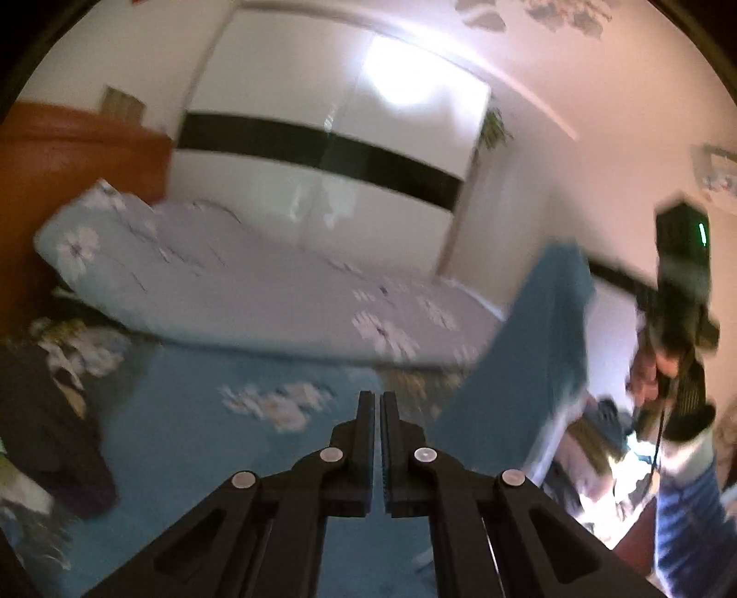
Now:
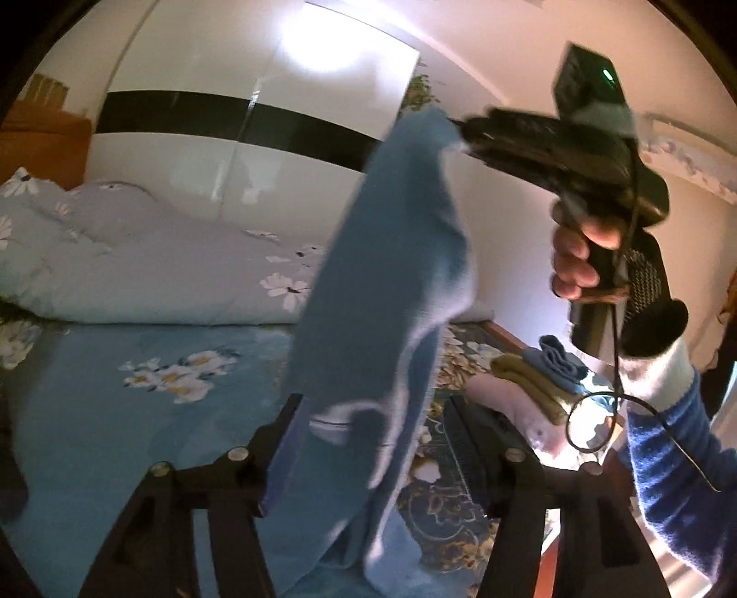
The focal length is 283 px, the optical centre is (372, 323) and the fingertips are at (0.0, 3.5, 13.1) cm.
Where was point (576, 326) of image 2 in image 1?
[636, 420]
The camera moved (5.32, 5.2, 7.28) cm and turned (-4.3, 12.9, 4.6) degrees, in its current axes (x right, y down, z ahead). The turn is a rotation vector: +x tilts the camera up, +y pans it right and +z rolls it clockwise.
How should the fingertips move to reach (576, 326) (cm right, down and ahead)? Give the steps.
In image 1: (636, 420)
Lens distortion: too large to triangulate
Estimated depth ≈ 15.6 cm
Right of the camera ≈ 13.9 cm
Down from the camera ≈ 0.2 cm
Offset = (right, down, depth) - fingertips = (13.9, 0.2, 15.6) - (0.0, 3.5, 13.1) = (13.9, -3.3, 2.5) cm
Between the fingers? no
